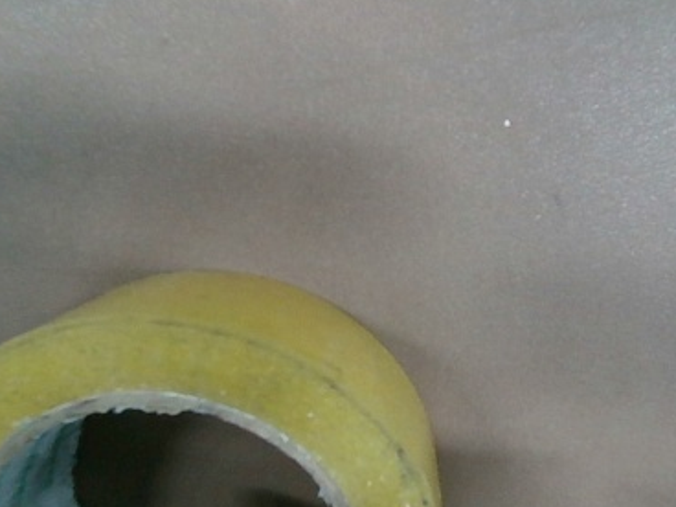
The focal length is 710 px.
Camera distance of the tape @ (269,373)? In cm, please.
about 13 cm
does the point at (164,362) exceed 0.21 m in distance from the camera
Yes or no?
no
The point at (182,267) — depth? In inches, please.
about 7 in
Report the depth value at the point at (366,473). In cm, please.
about 13 cm
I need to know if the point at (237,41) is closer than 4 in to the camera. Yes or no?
no
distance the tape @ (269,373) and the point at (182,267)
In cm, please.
about 6 cm
